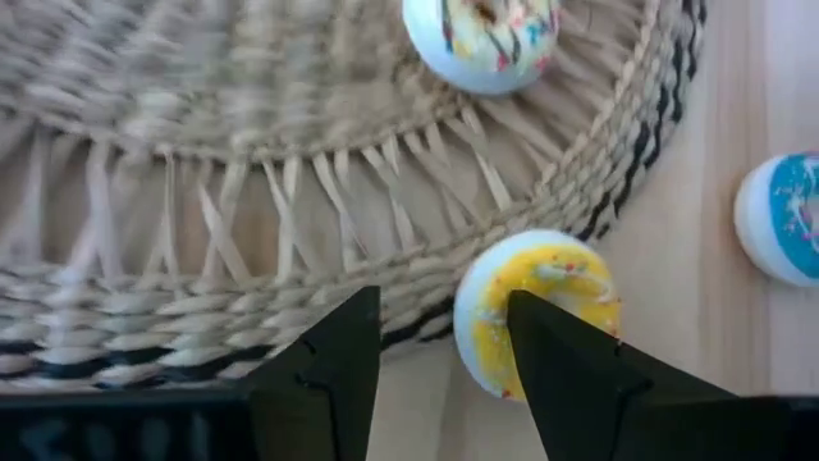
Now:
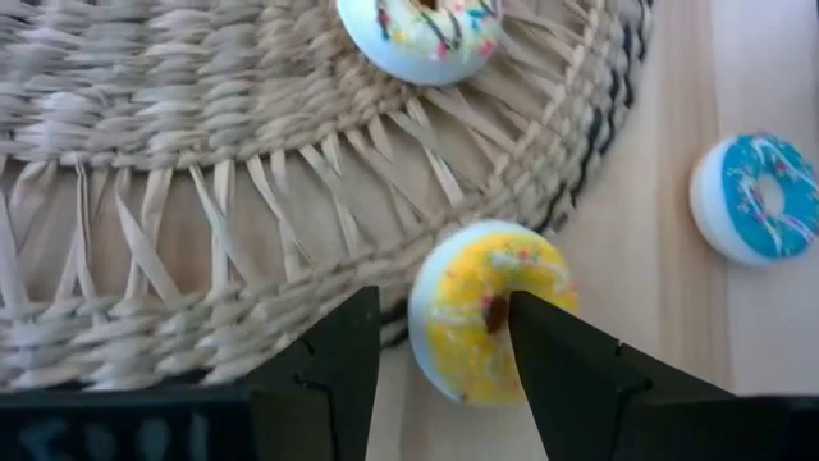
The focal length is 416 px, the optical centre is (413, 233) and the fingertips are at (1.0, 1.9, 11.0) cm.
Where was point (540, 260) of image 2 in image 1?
[586, 273]
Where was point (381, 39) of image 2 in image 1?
[445, 50]
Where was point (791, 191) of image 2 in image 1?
out of view
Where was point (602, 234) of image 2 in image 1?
[644, 246]
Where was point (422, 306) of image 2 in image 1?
[469, 304]
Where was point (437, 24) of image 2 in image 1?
[497, 38]
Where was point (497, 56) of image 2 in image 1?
[549, 70]
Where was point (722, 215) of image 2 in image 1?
[767, 234]
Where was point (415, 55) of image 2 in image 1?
[475, 67]
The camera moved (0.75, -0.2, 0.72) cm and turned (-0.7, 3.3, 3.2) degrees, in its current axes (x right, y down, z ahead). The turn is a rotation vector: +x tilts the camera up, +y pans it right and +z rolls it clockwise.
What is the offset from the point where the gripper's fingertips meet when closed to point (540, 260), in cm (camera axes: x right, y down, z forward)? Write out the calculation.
Match in image 1: (586, 273)
Lens distortion: small
Corrected for the turn = (586, 273) rotated by (0.7, -3.3, -3.2) degrees = (560, 258)
Parallax in x = 560 - 540 = 20 px
Pixels from centre = 560 - 413 = 147 px
Depth = (focal length * move right - pixels from centre * move ahead) / parallax = (416 * 0.75 - 147 * 0.72) / 20 = (312 - 105.84) / 20 = 206.16 / 20 = 10.3 cm
Right of the camera = (x - centre x) * depth / focal length = (540 - 413) * 10.3 / 416 = 3.1 cm
Down from the camera = (y - centre y) * depth / focal length = (260 - 233) * 10.3 / 416 = 0.7 cm
Offset = (right, down, depth) - fingertips = (3.1, 0.7, 10.3) - (1.0, 1.9, 11.0) = (2.1, -1.2, -0.7) cm
Between the fingers? maybe
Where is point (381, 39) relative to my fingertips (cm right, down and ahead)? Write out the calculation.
Match in image 1: (445, 50)
Lens distortion: small
Corrected for the turn = (445, 50) rotated by (0.7, -3.3, -3.2) degrees = (411, 43)
Parallax in x = 411 - 381 = 30 px
Pixels from centre = 411 - 413 = -2 px
Depth = (focal length * move right - pixels from centre * move ahead) / parallax = (416 * 0.75 - (-2) * 0.72) / 30 = (312 - (-1.44)) / 30 = 313.44 / 30 = 10.4 cm
Right of the camera = (x - centre x) * depth / focal length = (381 - 413) * 10.4 / 416 = -0.8 cm
Down from the camera = (y - centre y) * depth / focal length = (39 - 233) * 10.4 / 416 = -4.9 cm
Offset = (right, down, depth) - fingertips = (-0.8, -4.9, 10.4) - (1.0, 1.9, 11.0) = (-1.8, -6.8, -0.6) cm
Between the fingers? no
